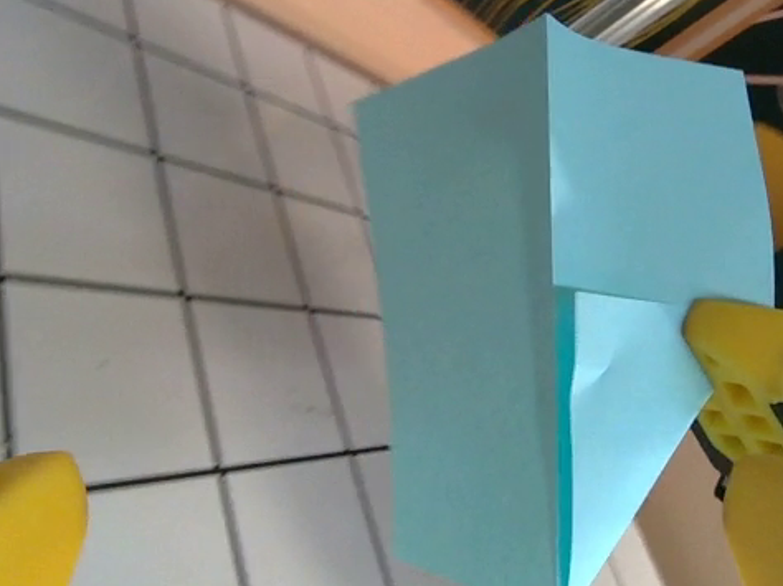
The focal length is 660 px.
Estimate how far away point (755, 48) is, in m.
0.74
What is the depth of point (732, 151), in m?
0.25
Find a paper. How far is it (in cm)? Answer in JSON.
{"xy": [564, 180], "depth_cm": 22.1}
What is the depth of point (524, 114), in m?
0.23
